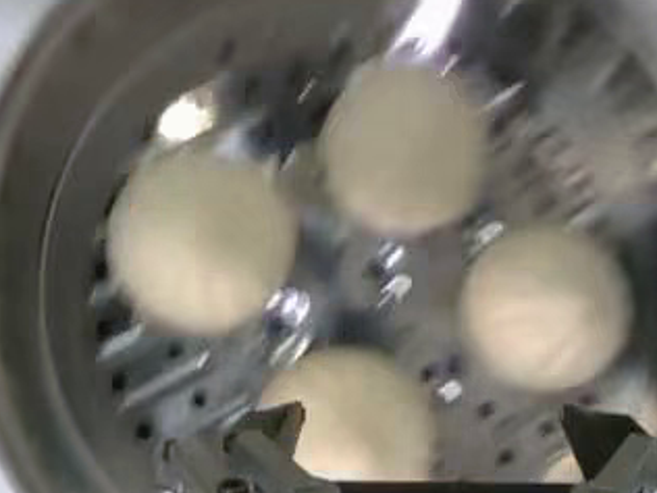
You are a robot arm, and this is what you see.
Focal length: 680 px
Ranking the spot at pixel column 597, row 157 and the steamer located at column 21, row 244 by distance from the camera, which comes out farther? Return JSON. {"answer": "spot at pixel column 597, row 157"}
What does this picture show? A blurry view from above a gripper shows several pale, round, bun-like items in a shiny metal container with small holes in its base.
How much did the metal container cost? The photo can't tell us its price.
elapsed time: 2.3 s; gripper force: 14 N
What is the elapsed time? 2.3 s
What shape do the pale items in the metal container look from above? Round
